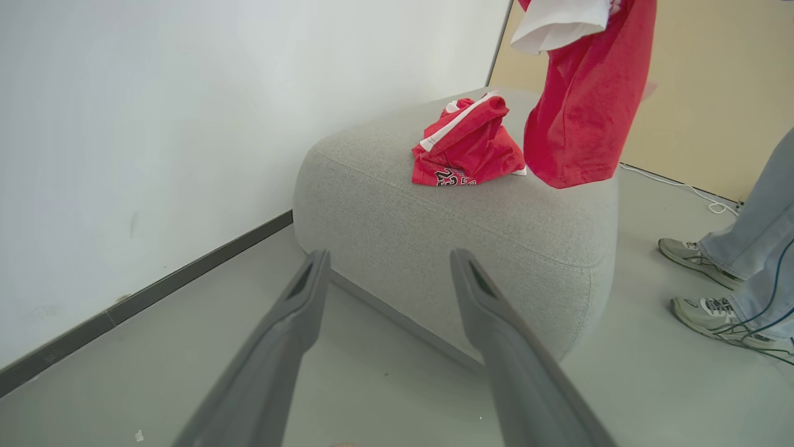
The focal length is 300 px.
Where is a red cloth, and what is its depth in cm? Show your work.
Pixel: (580, 120)
Endpoints: (547, 75), (638, 104)
Size in the image = √((638 - 547)² + (104 - 75)²) = 96 px
Physical size ≈ 9.1 cm
Depth = focal length · physical size / size in the image = 300 · 9.1 / 96 = 28.4 cm
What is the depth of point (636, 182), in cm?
156.8
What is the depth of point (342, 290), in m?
0.701
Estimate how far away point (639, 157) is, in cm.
165.5
